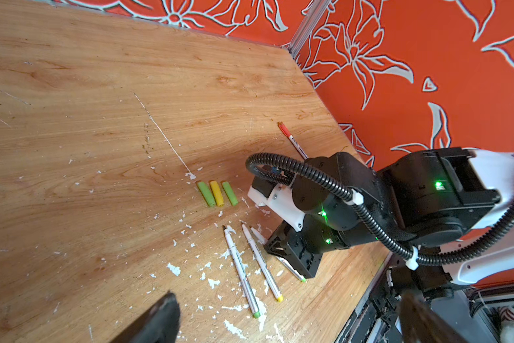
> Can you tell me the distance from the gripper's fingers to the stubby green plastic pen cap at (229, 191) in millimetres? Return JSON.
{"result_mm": 315}
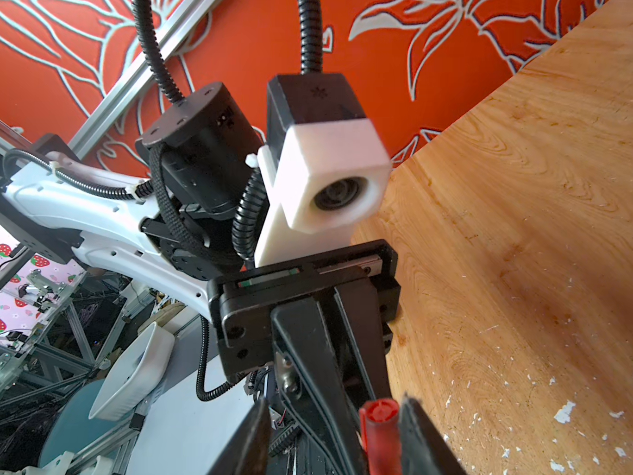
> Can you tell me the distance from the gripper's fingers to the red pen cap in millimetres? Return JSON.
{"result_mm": 16}
